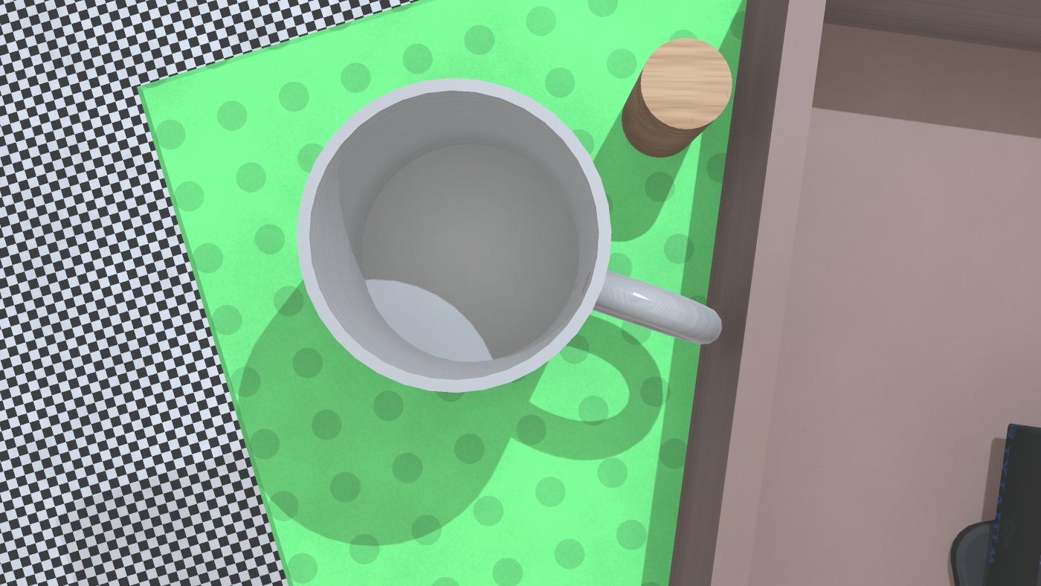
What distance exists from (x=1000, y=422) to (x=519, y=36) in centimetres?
19.5

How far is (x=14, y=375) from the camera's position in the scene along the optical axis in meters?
1.161

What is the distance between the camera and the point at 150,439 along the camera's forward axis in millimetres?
1160

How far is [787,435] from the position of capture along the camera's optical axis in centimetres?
39.9

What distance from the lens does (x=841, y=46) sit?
40.1cm

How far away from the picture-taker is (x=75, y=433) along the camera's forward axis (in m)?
1.160

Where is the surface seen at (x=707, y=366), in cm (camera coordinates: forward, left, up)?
(38.3, -5.6, -2.2)

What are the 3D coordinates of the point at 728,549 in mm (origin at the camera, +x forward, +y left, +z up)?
(327, -54, -66)

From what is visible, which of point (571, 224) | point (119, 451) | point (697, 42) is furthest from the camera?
point (119, 451)

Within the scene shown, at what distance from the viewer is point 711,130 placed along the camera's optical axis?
1.324ft

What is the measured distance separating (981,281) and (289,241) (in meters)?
0.220

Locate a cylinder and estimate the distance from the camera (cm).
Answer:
[676,97], 33.9 cm

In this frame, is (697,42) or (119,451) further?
(119,451)

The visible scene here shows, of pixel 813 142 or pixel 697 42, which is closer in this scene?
pixel 697 42

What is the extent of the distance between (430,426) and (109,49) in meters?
0.879

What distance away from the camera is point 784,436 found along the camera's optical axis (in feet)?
1.310

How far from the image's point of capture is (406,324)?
0.399m

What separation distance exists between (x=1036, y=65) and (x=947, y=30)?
1.36 inches
